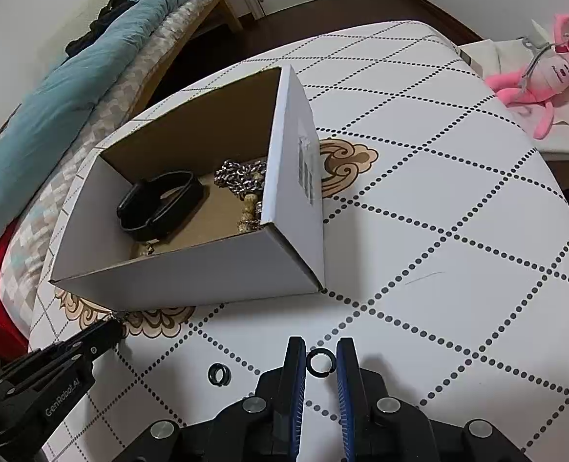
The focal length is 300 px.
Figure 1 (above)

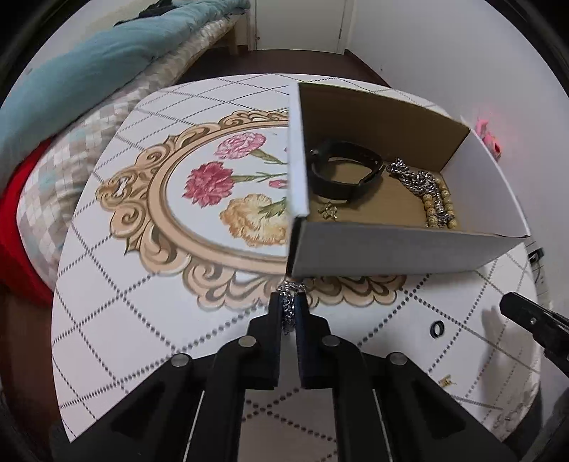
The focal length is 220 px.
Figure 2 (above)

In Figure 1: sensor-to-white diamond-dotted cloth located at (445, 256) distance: 5.6 inches.
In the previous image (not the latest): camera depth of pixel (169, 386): 6.6 inches.
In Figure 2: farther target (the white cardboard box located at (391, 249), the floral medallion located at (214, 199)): The floral medallion.
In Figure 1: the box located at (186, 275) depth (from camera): 5.6 inches.
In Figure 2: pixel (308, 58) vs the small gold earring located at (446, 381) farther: Pixel (308, 58).
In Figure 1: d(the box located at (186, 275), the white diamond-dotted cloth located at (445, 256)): 5.3 inches.
